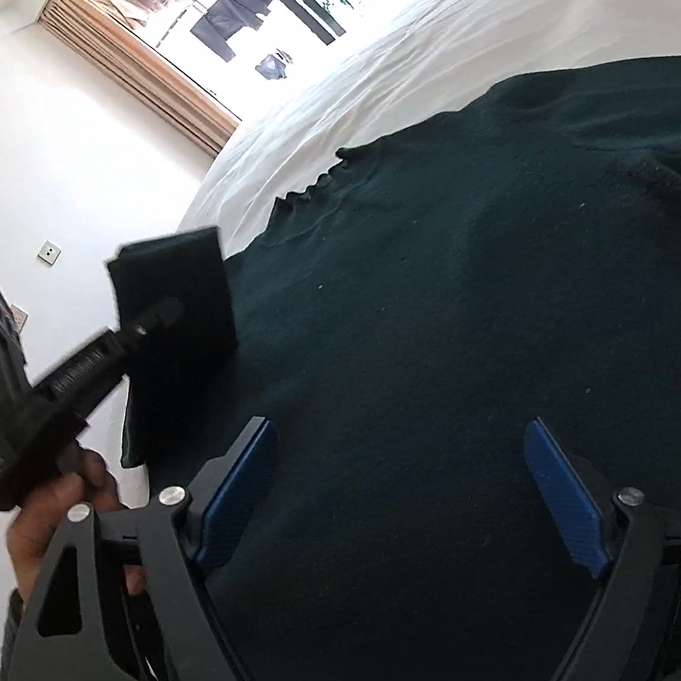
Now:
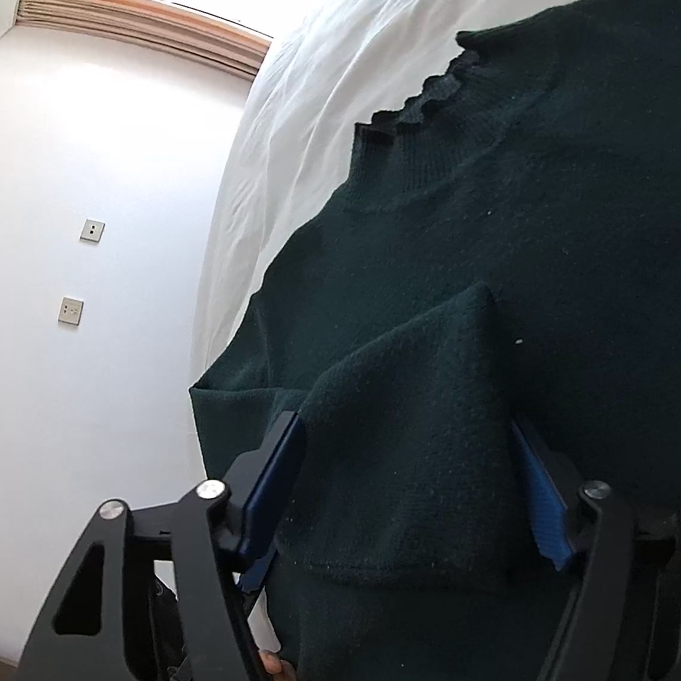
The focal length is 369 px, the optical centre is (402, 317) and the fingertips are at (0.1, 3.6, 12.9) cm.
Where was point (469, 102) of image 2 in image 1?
[333, 187]
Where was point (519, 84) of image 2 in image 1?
[357, 177]
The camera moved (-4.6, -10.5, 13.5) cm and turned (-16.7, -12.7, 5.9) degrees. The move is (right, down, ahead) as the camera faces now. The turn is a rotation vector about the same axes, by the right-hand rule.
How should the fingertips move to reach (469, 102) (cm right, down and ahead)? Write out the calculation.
Match in image 1: (333, 187)
Lens distortion: too large to triangulate
Depth by eye: about 14.9 cm
Right of the camera: about 3.1 cm
Down from the camera: about -10.0 cm
Offset = (right, down, depth) - fingertips = (3.1, -10.0, 14.9) - (0.1, 3.6, 12.9) = (3.0, -13.6, 2.0) cm
Between the fingers? no
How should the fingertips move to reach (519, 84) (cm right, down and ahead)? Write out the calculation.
Match in image 1: (357, 177)
Lens distortion: too large to triangulate
Depth by eye: about 13.1 cm
Right of the camera: about 5.1 cm
Down from the camera: about -10.1 cm
Offset = (right, down, depth) - fingertips = (5.1, -10.1, 13.1) - (0.1, 3.6, 12.9) = (5.0, -13.7, 0.2) cm
Between the fingers? no
